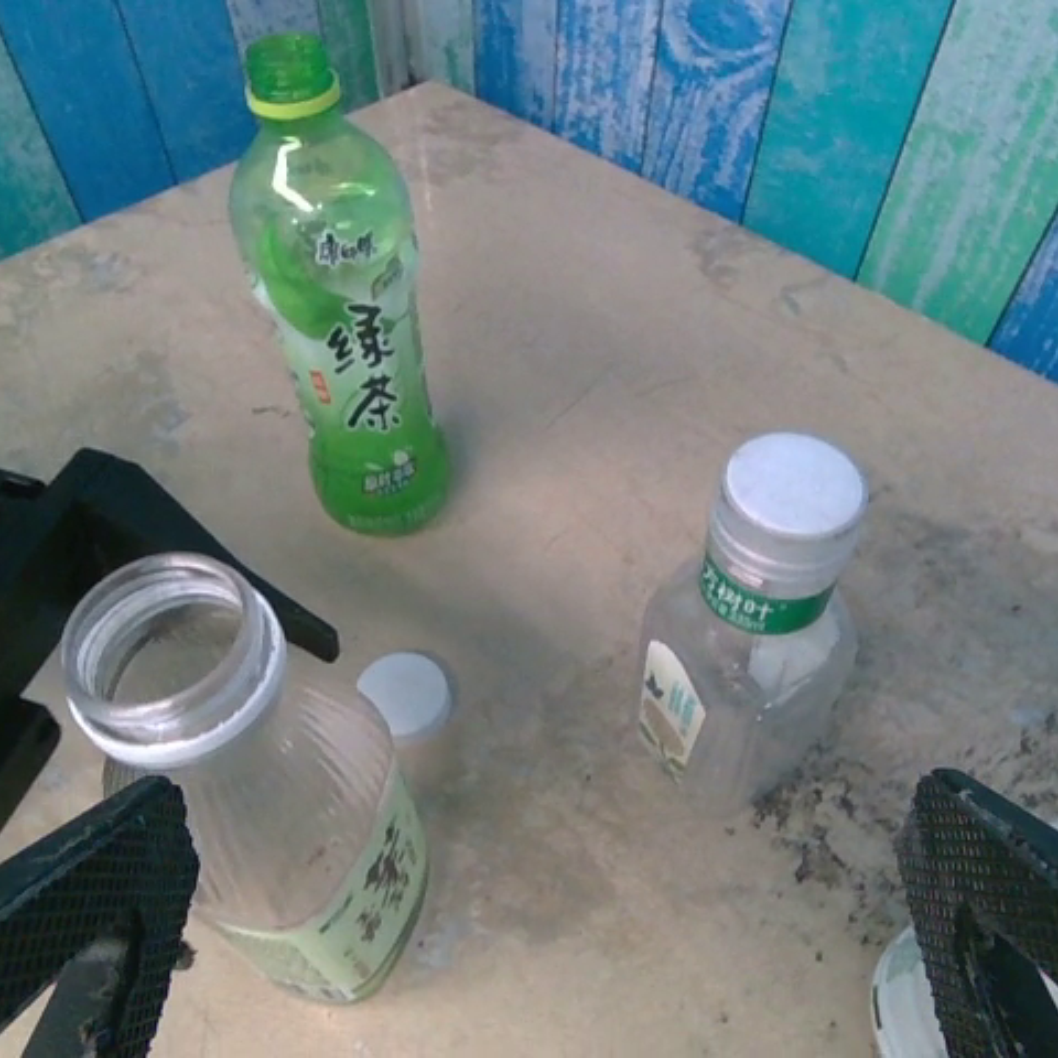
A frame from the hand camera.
- Horizontal direction for moving the green bottle at (320, 203) to the white ribbed bottle cap at (785, 523)? (left/right)
A. left
B. right
- B
- The spot occupied by the white ribbed bottle cap at (785, 523) is where the yellow-green cap at (292, 82) needs to end up; what move in the camera's left/right, up/down and forward/back directions gets it there?
A. 143 mm right, 142 mm up and 52 mm back
B. 143 mm left, 142 mm down and 52 mm back
C. 143 mm right, 142 mm down and 52 mm back
D. 143 mm left, 142 mm up and 52 mm back
- C
- When the green bottle at (320, 203) is moved to the white ribbed bottle cap at (785, 523), is the motion up or down in the image?
A. down
B. up
- A
- Is the white ribbed bottle cap at (785, 523) too wide to fit between gripper fingers that open to 20 mm?
A. Yes
B. No
- A
